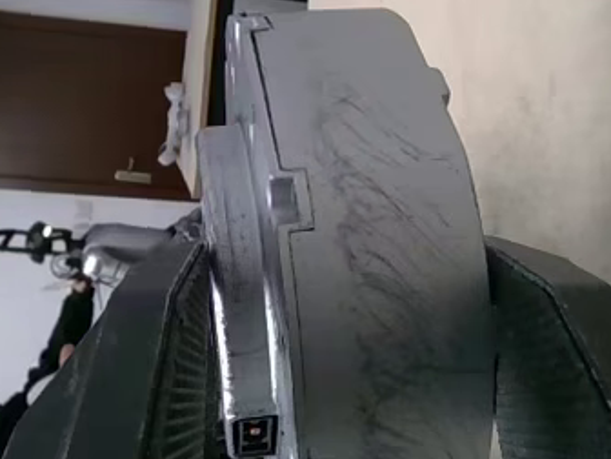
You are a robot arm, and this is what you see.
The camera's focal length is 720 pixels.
depth reading for the lid seen at (260,294) (cm) = 10
foreground pick, the point at (144,436) vs the point at (304,259) = point at (144,436)
camera range to the point at (557,330) (cm) = 8
